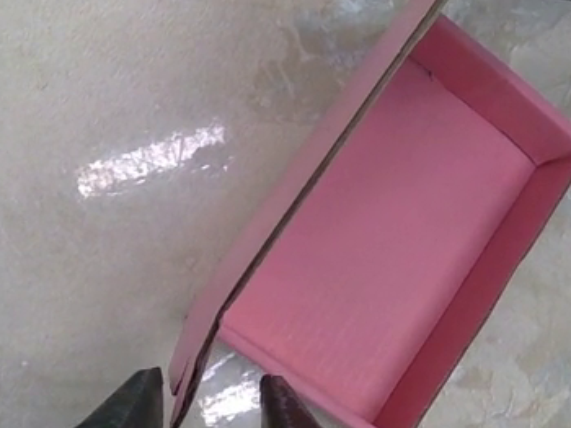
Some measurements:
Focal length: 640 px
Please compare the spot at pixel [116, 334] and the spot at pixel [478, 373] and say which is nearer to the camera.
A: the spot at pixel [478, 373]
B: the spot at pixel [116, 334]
B
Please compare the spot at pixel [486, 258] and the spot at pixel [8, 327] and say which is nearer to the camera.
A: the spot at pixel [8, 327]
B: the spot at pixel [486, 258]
A
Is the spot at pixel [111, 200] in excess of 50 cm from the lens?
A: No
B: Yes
A
